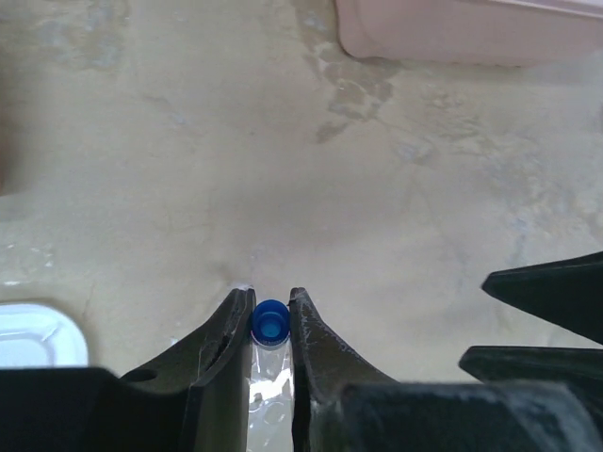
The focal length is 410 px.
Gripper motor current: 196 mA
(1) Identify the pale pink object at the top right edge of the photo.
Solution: It looks like part of a pink plastic container or bin with rounded corners.
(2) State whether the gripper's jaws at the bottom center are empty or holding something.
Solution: They are holding a clear object with a blue top.
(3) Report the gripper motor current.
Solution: 196 mA
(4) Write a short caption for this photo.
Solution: A robot gripper holds a clear, blue-topped container above a worn, stained surface.
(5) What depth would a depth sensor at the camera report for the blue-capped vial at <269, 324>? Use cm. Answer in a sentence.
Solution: As far as I can tell, the blue-capped vial at <269, 324> is 12.5 cm from the camera.
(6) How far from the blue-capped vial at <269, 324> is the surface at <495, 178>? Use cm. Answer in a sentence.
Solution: In the real scene, the surface at <495, 178> and the blue-capped vial at <269, 324> are separated by 35.5 cm, point to point.
